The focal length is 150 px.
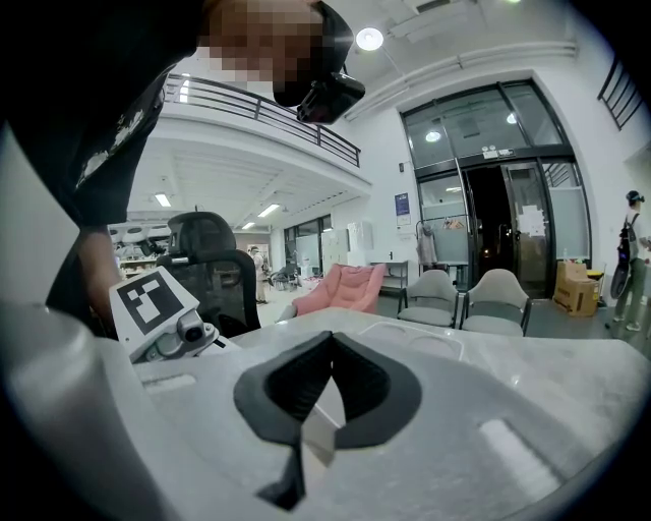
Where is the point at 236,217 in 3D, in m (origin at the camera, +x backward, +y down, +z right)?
(-5.131, -1.472, -3.473)

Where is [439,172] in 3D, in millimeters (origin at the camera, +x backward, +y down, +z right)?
(-2560, -1749, 2281)

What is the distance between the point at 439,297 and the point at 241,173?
3.674 metres

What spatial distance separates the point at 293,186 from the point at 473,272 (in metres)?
4.309

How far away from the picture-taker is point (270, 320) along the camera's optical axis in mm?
2990

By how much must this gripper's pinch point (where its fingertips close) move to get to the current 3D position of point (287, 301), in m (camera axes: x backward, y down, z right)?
(-3.978, 1.191, -1.168)

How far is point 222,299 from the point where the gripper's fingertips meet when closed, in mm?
573

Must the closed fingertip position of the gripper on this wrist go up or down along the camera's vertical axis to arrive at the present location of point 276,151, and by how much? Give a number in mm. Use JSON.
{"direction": "up", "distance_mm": 1588}

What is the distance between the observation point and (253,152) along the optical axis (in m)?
1.709

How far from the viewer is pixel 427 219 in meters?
2.881

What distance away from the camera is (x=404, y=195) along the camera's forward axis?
115.78 inches

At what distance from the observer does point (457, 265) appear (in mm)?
2583

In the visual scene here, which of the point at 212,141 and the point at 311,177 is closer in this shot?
the point at 212,141

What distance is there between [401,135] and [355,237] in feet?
8.618

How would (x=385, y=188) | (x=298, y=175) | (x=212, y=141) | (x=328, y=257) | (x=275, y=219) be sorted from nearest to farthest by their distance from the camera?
(x=212, y=141) < (x=298, y=175) < (x=385, y=188) < (x=328, y=257) < (x=275, y=219)

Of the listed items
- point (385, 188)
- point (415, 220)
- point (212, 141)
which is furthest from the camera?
point (385, 188)

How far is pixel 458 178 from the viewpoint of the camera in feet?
7.705

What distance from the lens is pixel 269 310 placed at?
3514 mm

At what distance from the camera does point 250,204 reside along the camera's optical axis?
4087mm

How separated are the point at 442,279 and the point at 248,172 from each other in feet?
11.484

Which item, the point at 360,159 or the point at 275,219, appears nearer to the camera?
the point at 360,159

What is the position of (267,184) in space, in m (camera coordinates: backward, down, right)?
(-3.185, -1.645, -1.433)

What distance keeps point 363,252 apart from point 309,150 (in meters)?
2.262

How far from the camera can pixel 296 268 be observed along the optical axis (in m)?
5.629

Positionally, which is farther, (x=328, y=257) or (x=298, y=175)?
(x=328, y=257)

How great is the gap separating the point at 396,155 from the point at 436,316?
11.191 feet

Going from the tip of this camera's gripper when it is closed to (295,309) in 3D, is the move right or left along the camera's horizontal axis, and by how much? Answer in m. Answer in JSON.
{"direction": "left", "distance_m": 0.268}
